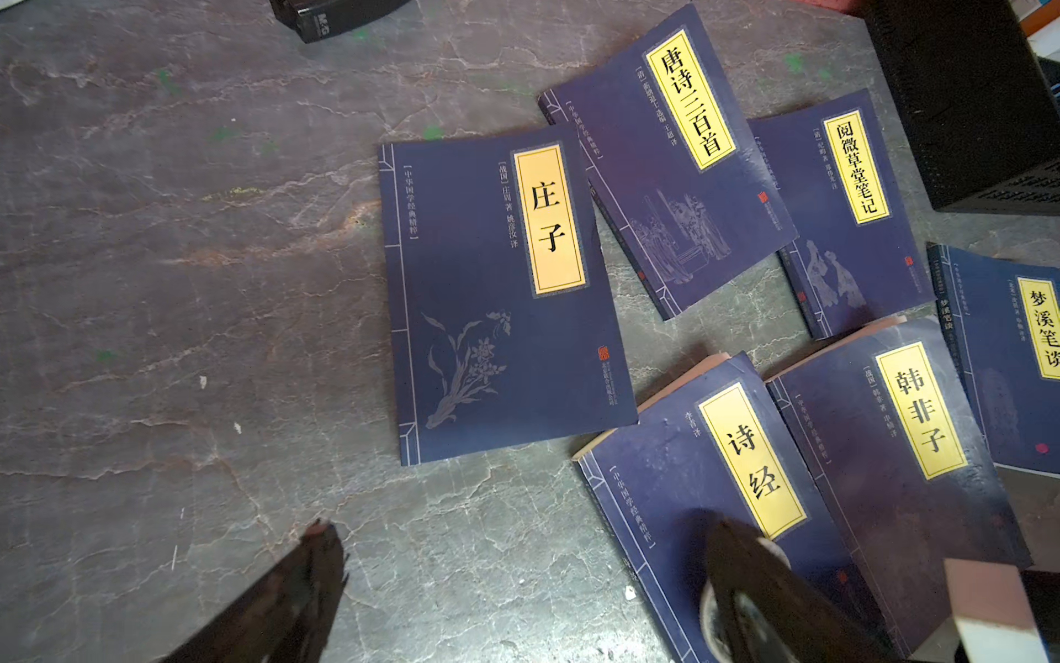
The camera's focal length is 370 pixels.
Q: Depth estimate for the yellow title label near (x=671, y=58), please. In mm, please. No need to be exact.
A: It's about 283 millimetres away.
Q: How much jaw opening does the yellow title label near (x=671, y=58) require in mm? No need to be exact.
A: About 33 millimetres across.
